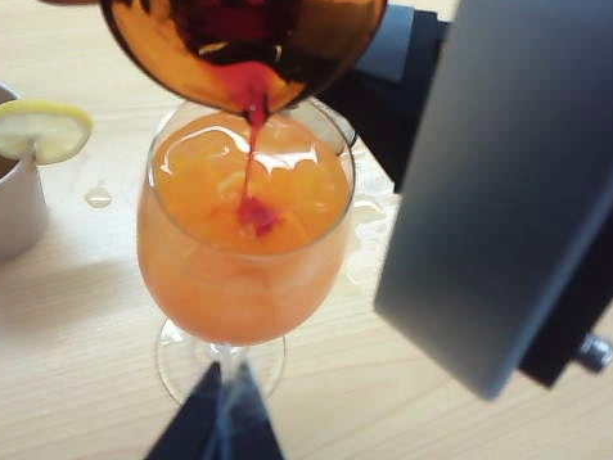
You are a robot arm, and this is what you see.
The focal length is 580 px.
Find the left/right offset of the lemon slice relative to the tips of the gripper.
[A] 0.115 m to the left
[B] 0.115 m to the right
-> [A] 0.115 m to the left
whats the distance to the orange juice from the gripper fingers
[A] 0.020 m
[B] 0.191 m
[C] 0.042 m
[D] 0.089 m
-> [D] 0.089 m
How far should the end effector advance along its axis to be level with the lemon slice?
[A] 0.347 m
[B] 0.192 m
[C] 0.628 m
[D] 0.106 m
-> [B] 0.192 m
